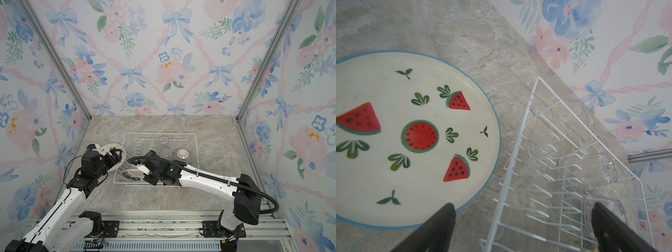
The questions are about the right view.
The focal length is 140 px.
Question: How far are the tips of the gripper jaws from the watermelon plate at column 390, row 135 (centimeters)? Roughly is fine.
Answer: My estimate: 18 cm.

